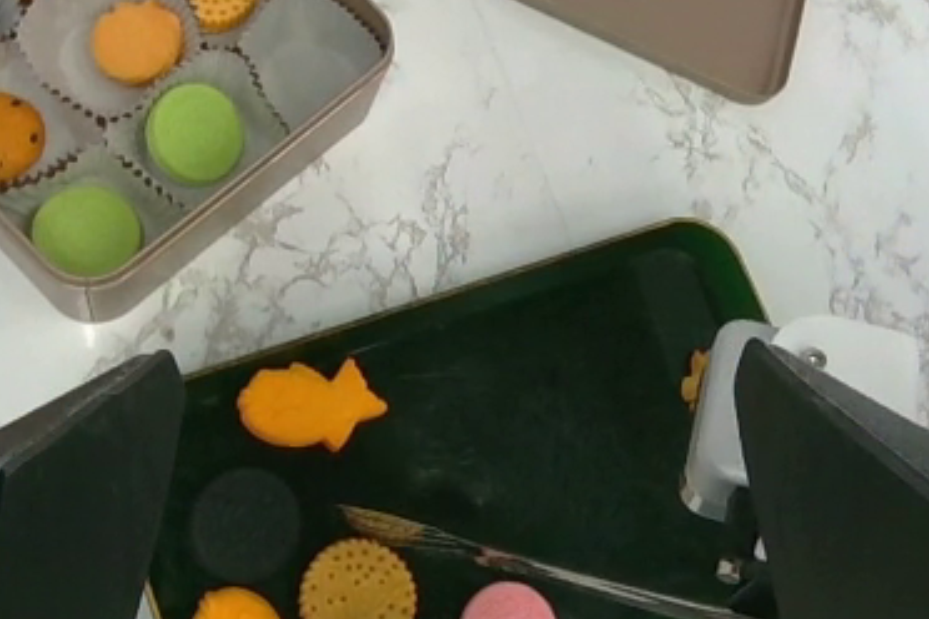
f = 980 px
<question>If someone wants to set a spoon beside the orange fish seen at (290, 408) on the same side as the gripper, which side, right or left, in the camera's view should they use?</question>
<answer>Right.</answer>
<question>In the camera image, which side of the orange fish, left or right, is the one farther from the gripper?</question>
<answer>Left.</answer>
